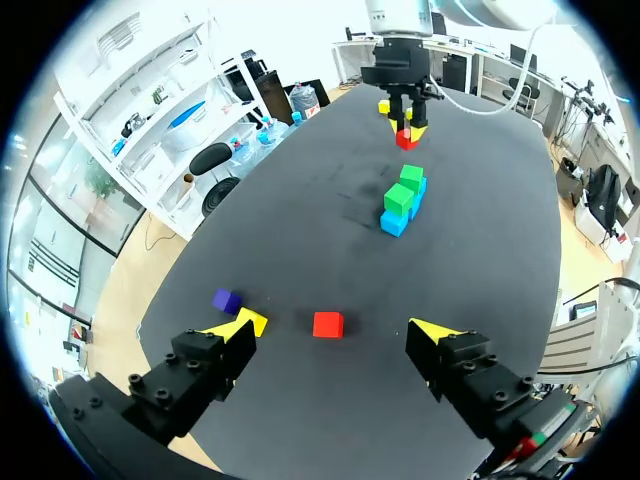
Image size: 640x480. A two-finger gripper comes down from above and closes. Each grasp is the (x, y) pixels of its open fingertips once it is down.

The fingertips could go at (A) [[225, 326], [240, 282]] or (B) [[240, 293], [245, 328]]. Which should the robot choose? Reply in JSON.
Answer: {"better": "A", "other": "slips"}

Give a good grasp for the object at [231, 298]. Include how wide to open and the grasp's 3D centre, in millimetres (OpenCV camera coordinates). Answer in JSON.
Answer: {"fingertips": [[219, 321], [242, 284]], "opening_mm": 73, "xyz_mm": [-157, 94, 298]}

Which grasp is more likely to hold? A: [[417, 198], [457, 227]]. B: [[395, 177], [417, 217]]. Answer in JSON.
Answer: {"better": "B", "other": "finger_hits_object"}

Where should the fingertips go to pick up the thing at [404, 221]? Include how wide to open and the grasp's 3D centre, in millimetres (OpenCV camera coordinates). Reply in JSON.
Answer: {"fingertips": [[387, 188], [427, 209]], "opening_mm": 70, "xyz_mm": [113, -68, 290]}

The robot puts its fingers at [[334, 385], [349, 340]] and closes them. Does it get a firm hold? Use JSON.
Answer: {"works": false, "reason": "finger_hits_object"}

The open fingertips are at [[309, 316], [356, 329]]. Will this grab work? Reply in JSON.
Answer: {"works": true}

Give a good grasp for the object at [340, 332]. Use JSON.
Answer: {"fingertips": [[310, 326], [351, 326]]}

